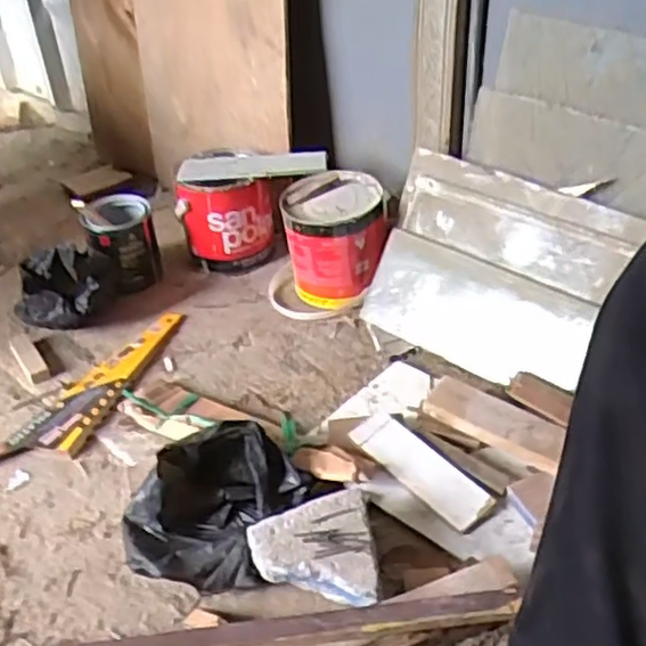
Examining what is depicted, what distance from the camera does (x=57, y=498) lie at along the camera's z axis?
0.92 meters

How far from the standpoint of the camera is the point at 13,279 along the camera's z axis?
49.55 inches

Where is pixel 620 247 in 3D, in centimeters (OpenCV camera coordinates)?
(37.1, -9.4, 95.8)

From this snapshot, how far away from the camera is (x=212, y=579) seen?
781 millimetres

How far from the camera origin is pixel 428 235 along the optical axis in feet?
3.63

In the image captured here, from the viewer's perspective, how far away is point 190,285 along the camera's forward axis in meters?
1.26

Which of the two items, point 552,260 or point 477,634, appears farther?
point 552,260

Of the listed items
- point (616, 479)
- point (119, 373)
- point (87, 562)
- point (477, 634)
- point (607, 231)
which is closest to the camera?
point (616, 479)

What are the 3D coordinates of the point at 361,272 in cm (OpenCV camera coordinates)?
(5.7, -7.3, 112.8)

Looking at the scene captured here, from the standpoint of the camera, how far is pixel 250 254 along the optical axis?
1252mm

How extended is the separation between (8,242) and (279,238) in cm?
51.8

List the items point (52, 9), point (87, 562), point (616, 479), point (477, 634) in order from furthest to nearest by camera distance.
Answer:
point (52, 9) > point (87, 562) > point (477, 634) > point (616, 479)

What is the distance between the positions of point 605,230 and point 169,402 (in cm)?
60.1

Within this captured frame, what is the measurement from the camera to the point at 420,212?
1.11m

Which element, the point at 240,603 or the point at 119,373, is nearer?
the point at 240,603

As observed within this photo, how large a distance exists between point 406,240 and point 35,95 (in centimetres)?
126.1

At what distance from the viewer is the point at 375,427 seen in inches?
36.85

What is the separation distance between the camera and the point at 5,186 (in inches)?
62.57

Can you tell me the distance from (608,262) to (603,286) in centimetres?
3.2

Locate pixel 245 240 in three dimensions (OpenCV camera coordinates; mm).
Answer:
(-123, -130, 1235)

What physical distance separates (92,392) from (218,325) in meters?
0.21

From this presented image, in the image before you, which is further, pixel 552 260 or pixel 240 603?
pixel 552 260

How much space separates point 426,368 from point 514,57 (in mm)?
438
